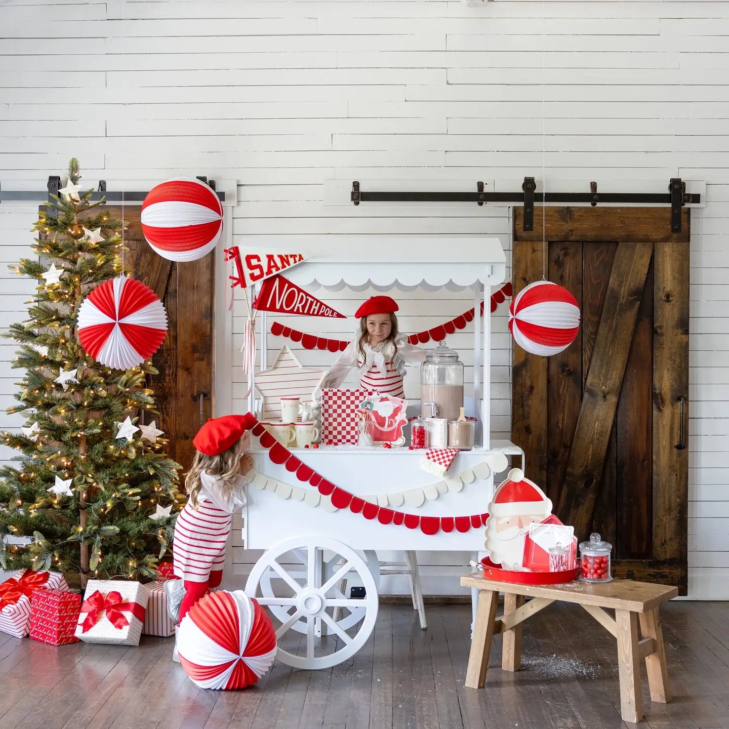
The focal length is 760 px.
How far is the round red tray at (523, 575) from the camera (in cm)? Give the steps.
Edge pixels: (480, 565), (577, 577)
Actual size ≈ 37.8 cm
Size in pixels = √((577 - 480)² + (577 - 565)²) = 98 px
Depth = focal length × actual size / size in pixels = 760 × 37.8 / 98 = 293.1 cm
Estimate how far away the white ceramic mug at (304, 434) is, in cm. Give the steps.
Edge pixels: (302, 422), (302, 448)
Actual size ≈ 11.3 cm
Size in pixels = 448 - 422 = 26 px
Depth = focal length × actual size / size in pixels = 760 × 11.3 / 26 = 330.3 cm
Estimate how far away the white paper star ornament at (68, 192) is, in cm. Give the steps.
Edge pixels: (59, 189), (79, 198)
Actual size ≈ 11.7 cm
Size in pixels = √((79 - 59)² + (198 - 189)²) = 22 px
Depth = focal length × actual size / size in pixels = 760 × 11.7 / 22 = 404.2 cm
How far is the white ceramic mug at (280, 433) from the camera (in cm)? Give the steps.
Edge pixels: (262, 425), (294, 425)
Actual size ≈ 14.0 cm
Size in pixels = 294 - 262 = 32 px
Depth = focal length × actual size / size in pixels = 760 × 14.0 / 32 = 332.5 cm
